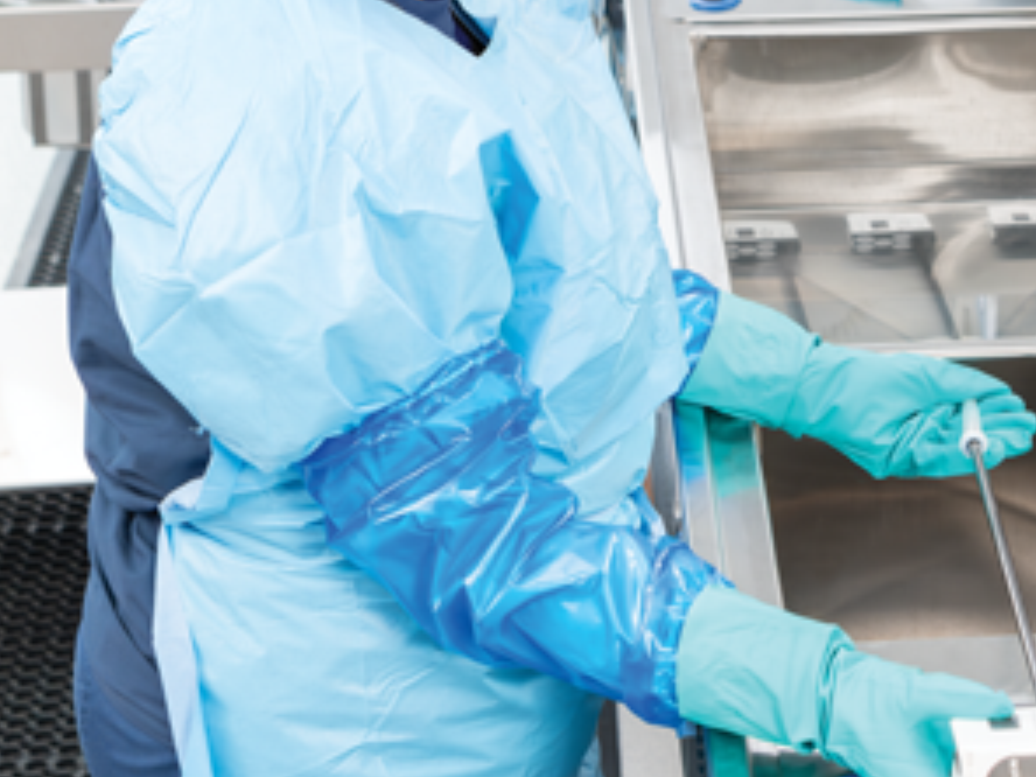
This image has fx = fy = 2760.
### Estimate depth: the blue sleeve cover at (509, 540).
178 centimetres.

